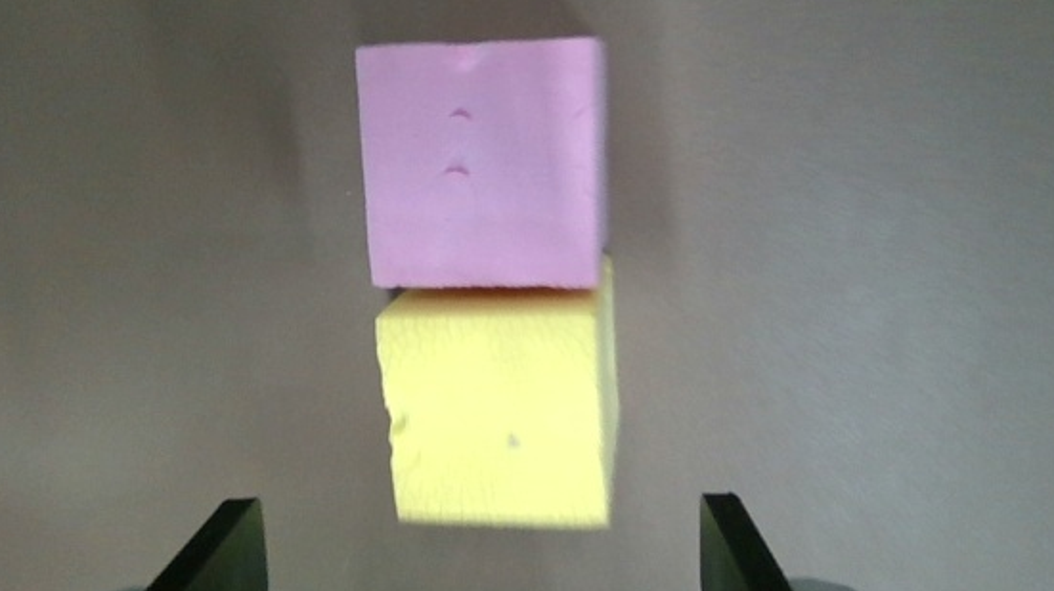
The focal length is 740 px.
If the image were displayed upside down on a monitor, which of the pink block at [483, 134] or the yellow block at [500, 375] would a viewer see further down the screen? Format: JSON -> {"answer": "the pink block"}
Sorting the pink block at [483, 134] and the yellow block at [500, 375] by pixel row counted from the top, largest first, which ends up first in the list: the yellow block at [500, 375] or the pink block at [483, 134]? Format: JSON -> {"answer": "the yellow block"}
